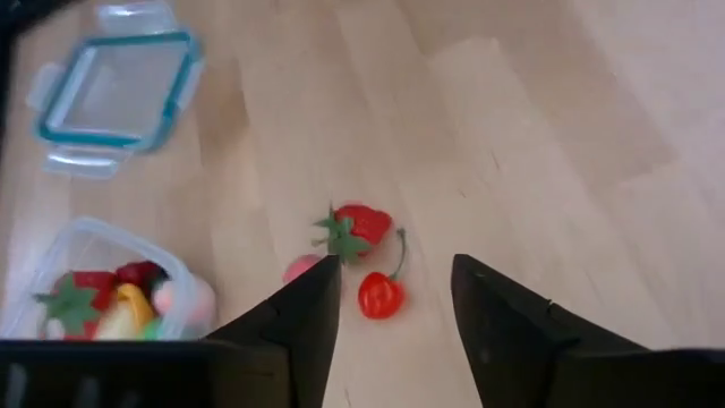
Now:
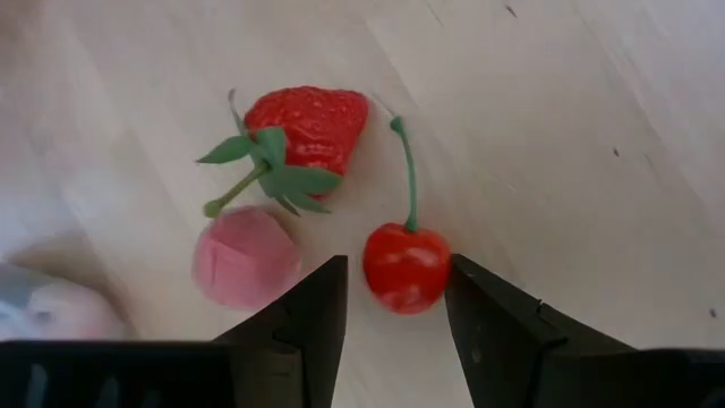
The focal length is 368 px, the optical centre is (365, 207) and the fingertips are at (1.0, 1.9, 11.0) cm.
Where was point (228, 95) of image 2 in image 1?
[329, 201]
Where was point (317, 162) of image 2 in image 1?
[363, 237]
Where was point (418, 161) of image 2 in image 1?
[407, 250]
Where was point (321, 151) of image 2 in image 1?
[366, 233]
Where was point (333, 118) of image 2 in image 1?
[375, 221]
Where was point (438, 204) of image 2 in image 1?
[411, 273]
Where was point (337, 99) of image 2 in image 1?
[378, 214]
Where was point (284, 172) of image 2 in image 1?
[347, 238]
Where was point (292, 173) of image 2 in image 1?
[351, 239]
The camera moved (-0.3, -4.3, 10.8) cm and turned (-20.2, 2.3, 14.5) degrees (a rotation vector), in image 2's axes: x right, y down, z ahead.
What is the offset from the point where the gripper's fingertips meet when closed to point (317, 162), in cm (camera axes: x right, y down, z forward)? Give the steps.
Same point in image 1: (363, 237)
Lens distortion: small
Without the rotation = (363, 237) rotated by (20.2, -2.3, -14.5) degrees = (339, 108)
Shift in y = 108 - 162 = -54 px
Pixels from centre = 108 - 207 = -99 px
Depth = (focal length × move down - pixels from centre × move ahead) / shift = (368 × (-4.3) - (-99) × 10.8) / (-54) = (-1582.4 - (-1069.2)) / (-54) = -513.2 / (-54) = 9.5 cm
Right of the camera = (x - centre x) × depth / focal length = (317 - 365) × 9.5 / 368 = -1.2 cm
Down from the camera = (y - centre y) × depth / focal length = (162 - 207) × 9.5 / 368 = -1.2 cm
From the fingertips = (right, down, depth) - fingertips = (-1.2, -1.2, 9.5) - (1.0, 1.9, 11.0) = (-2.2, -3.1, -1.5) cm
Between the fingers? no
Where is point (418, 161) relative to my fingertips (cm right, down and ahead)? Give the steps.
Same point in image 1: (407, 250)
Lens distortion: small
Without the rotation = (407, 250) rotated by (20.2, -2.3, -14.5) degrees = (386, 109)
Shift in y = 109 - 161 = -52 px
Pixels from centre = 109 - 207 = -98 px
Depth = (focal length × move down - pixels from centre × move ahead) / shift = (368 × (-4.3) - (-98) × 10.8) / (-52) = (-1582.4 - (-1058.4)) / (-52) = -524 / (-52) = 10.1 cm
Right of the camera = (x - centre x) × depth / focal length = (418 - 365) × 10.1 / 368 = 1.5 cm
Down from the camera = (y - centre y) × depth / focal length = (161 - 207) × 10.1 / 368 = -1.3 cm
From the fingertips = (right, down, depth) - fingertips = (1.5, -1.3, 10.1) - (1.0, 1.9, 11.0) = (0.5, -3.2, -0.9) cm
Between the fingers? no
